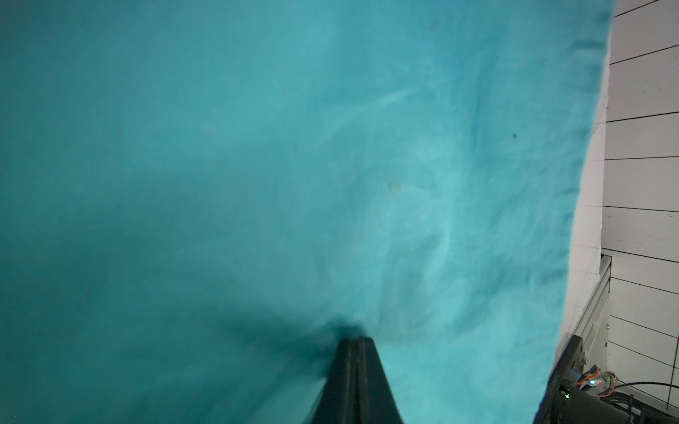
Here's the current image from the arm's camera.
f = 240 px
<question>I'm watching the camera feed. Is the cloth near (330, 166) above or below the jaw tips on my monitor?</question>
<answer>Above</answer>
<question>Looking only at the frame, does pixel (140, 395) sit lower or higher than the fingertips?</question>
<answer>Lower</answer>
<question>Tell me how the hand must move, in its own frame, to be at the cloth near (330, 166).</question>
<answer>Left by 0.005 m, then up by 0.067 m, then forward by 0.009 m</answer>
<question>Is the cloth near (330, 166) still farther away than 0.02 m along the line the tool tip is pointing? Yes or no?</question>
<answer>No</answer>
